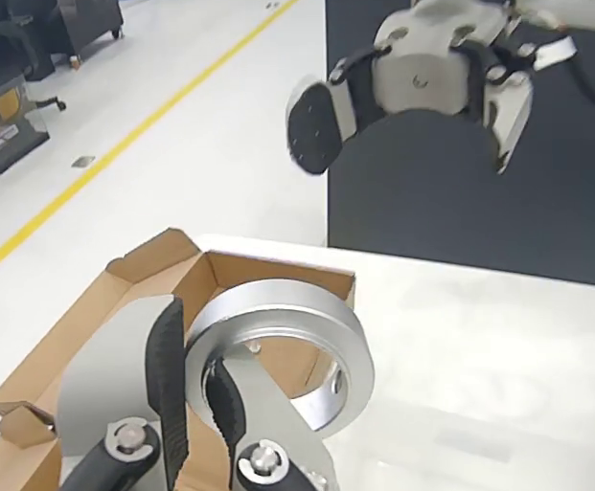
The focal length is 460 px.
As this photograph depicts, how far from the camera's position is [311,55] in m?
3.537

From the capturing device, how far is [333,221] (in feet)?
4.846

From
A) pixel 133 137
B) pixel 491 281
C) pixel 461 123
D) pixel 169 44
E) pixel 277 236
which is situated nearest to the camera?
pixel 491 281

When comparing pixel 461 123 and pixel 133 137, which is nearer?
pixel 461 123

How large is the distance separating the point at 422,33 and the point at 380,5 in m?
0.860

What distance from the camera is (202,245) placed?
0.768 meters

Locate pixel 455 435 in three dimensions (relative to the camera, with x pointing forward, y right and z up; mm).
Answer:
(480, 164, -195)

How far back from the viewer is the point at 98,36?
4.241 meters

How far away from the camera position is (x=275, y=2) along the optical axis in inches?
188.82

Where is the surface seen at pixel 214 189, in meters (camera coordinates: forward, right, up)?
(2.286, -0.401, 0.270)

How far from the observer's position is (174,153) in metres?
2.619

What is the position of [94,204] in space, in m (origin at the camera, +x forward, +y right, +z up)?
(2.275, -1.022, 0.229)

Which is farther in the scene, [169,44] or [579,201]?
[169,44]

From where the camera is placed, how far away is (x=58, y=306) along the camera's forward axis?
1.701 m

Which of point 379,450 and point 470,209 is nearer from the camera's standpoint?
point 379,450

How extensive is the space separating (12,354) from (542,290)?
5.375ft

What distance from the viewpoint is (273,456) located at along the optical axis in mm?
81

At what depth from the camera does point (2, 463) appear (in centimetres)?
47.6

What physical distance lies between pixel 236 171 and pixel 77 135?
132.1 cm

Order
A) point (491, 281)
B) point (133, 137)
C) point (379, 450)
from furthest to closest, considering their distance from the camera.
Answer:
point (133, 137), point (491, 281), point (379, 450)

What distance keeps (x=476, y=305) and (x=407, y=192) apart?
2.486ft

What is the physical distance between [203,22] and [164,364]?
197.29 inches

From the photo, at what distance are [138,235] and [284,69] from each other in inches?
73.76
